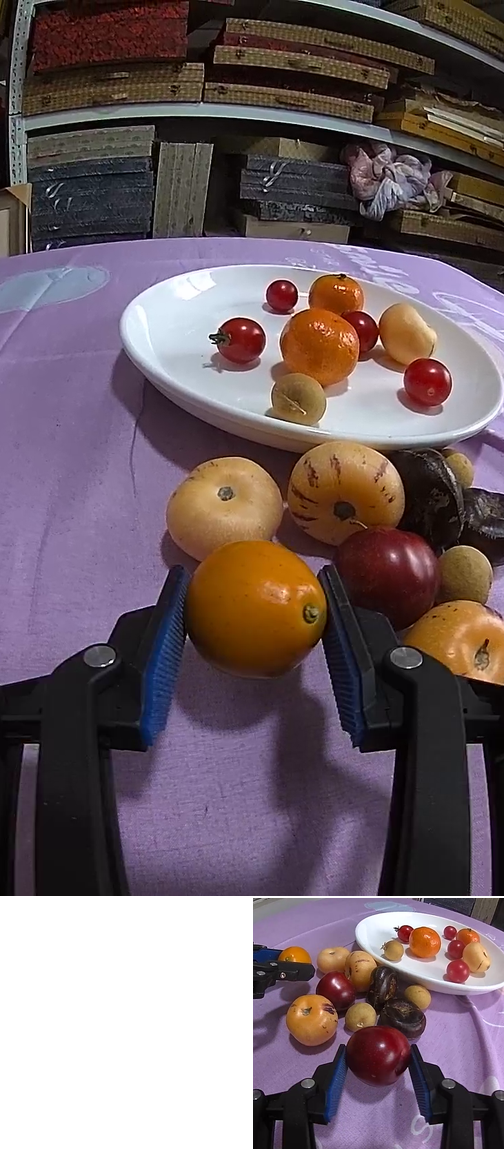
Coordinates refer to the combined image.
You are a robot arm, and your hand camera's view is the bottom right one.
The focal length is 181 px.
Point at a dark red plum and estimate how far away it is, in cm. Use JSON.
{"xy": [378, 1055], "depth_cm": 10.0}
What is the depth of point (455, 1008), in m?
0.204
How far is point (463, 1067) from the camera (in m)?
0.148
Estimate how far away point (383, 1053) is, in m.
0.100
